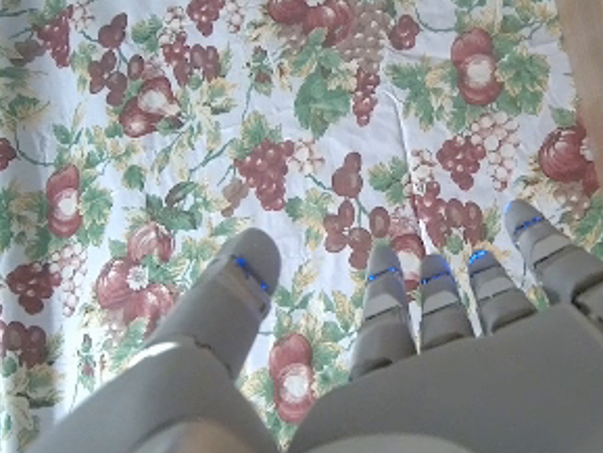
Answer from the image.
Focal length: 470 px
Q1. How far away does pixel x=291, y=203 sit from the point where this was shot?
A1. ~624 mm

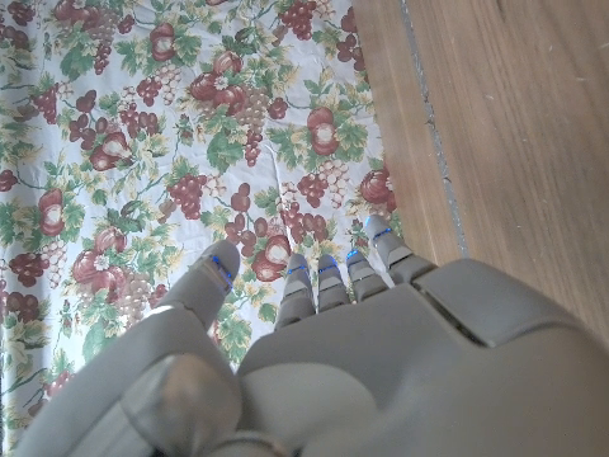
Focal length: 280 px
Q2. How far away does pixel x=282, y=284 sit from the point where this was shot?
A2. ~541 mm

